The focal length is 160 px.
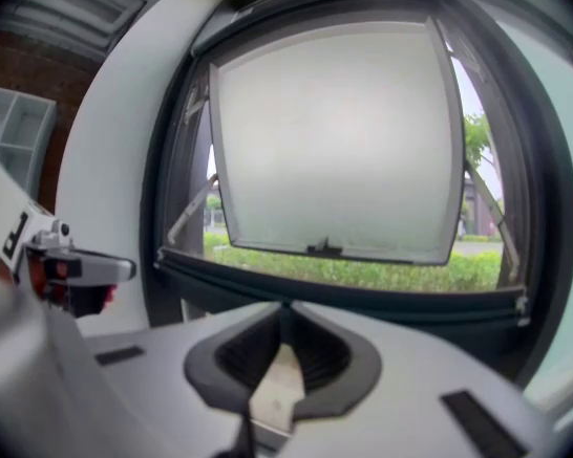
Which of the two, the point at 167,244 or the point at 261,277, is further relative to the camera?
the point at 167,244

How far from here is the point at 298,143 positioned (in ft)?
1.500

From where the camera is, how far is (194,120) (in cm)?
45.6

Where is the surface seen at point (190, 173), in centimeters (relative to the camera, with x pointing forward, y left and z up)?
(49.8, 34.6, 20.1)

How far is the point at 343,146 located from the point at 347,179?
100 millimetres

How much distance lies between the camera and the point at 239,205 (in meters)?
0.628

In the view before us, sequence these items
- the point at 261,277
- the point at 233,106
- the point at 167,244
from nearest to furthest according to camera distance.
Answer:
the point at 261,277 → the point at 167,244 → the point at 233,106

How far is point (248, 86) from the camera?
0.443m

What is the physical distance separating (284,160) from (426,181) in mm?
438

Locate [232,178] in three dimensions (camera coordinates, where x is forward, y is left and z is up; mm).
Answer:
(597, 217, 203)

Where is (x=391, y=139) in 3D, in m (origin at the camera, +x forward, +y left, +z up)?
(0.358, -0.295, 0.248)

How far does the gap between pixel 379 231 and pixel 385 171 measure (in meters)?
0.179

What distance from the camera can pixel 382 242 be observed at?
1.484 feet

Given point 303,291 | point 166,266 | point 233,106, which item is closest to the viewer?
point 303,291

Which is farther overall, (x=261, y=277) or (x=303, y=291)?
(x=261, y=277)

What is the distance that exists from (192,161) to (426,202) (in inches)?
30.77

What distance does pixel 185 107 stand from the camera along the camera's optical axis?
38.7 centimetres

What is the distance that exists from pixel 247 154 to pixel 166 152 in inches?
10.74

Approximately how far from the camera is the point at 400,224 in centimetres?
41.7

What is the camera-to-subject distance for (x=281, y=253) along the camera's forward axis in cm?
57.5

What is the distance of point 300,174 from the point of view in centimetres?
48.9

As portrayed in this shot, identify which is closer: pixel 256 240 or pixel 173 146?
pixel 173 146

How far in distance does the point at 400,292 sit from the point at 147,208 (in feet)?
1.994
